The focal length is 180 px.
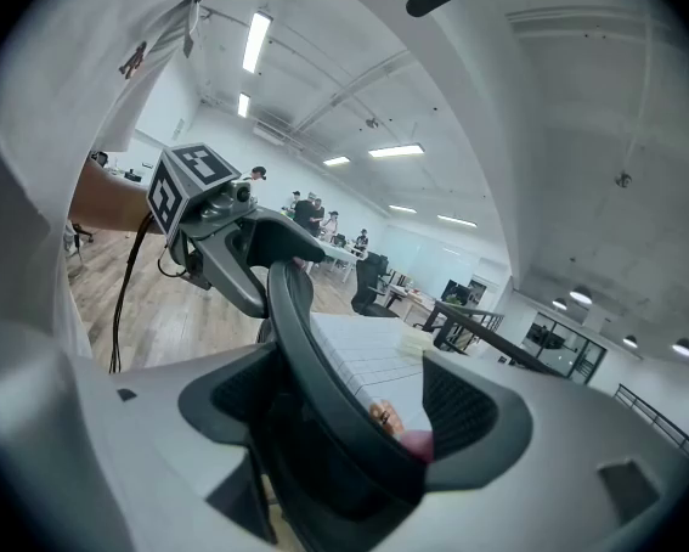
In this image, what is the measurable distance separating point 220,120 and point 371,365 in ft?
20.713

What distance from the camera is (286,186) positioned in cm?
486.2

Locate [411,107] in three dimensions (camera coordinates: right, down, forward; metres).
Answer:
(1.081, -2.745, 2.199)

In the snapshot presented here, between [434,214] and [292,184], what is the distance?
447.3cm

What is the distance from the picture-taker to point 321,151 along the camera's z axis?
4835mm

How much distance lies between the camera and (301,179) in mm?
4962

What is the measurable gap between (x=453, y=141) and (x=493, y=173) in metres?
2.326

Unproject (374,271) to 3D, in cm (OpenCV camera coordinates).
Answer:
(42.0, -5.7, 250.5)

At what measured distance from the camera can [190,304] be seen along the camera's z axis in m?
1.440

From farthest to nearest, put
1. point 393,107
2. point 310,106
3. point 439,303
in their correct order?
point 310,106 > point 393,107 > point 439,303

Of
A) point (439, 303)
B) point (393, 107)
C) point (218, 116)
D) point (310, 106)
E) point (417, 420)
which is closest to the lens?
point (417, 420)

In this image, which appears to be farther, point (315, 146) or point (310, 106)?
point (315, 146)

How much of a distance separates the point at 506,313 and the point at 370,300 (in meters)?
6.603

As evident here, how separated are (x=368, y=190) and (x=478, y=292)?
15.946 feet

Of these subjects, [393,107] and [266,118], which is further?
[266,118]

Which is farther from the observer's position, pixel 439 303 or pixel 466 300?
pixel 466 300

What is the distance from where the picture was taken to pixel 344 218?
5.872 m

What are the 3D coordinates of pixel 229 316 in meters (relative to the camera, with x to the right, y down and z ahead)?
(-1.109, 0.403, 1.603)

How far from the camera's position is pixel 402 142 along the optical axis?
3.319 m

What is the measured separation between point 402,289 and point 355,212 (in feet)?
13.432

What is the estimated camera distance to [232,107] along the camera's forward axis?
325.6 cm

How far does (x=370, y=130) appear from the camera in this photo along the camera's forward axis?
11.023ft

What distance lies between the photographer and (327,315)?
0.942 metres
